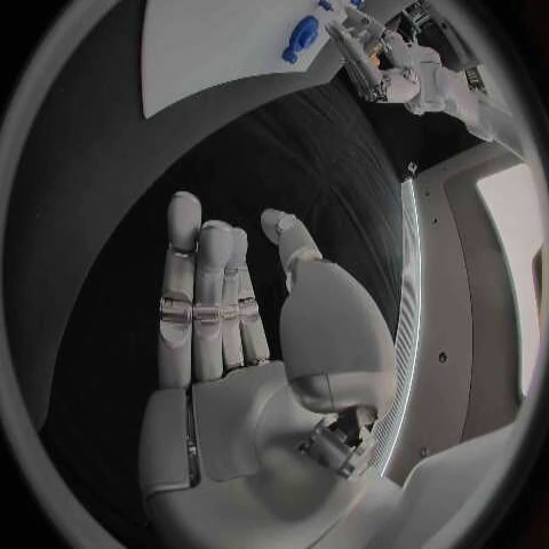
The distance between the camera and the spot at (331, 230) comes out to 93.2 cm.
In this image, the spot at (402, 285) is behind the spot at (335, 254) by roughly 69.0 cm.
From the viewpoint of this photo, the spot at (317, 136) is 103.3 cm away.
